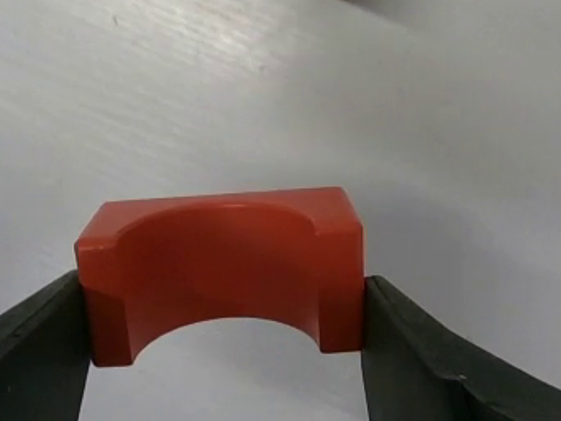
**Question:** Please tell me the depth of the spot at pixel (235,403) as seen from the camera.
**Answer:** 11.3 inches.

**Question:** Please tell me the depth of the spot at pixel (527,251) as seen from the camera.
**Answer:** 10.5 inches.

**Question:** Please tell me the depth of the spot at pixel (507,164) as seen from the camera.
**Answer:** 10.3 inches.

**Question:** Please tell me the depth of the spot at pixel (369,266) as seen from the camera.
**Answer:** 10.7 inches.

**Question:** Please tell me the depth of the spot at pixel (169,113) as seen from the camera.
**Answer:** 10.3 inches.

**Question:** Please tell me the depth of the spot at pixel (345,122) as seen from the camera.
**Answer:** 10.2 inches.

